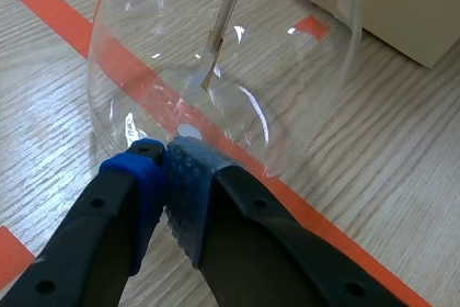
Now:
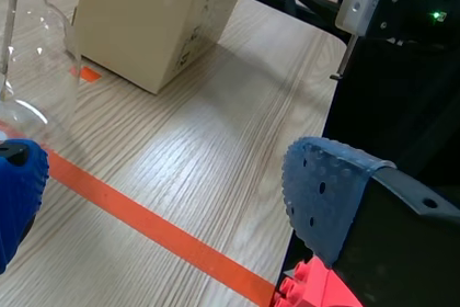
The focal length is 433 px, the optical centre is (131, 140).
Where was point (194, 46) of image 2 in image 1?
out of view
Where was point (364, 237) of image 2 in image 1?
on the gripper
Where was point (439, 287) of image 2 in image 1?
on the gripper
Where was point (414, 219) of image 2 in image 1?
on the gripper
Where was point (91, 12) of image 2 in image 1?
out of view
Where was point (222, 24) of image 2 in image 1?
out of view
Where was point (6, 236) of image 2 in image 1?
on the gripper
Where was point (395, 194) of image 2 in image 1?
on the gripper
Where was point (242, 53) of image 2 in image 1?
out of view
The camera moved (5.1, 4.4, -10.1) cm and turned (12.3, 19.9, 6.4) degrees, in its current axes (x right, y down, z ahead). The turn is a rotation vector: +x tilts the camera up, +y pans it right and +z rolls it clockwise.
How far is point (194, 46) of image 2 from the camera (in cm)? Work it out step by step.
Match in image 1: out of view, so can't triangulate
Depth by eye ≈ 41.6 cm
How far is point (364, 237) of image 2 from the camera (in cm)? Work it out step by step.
Match in image 1: it moves with the camera, so can't triangulate
Depth by eye ≈ 9.5 cm
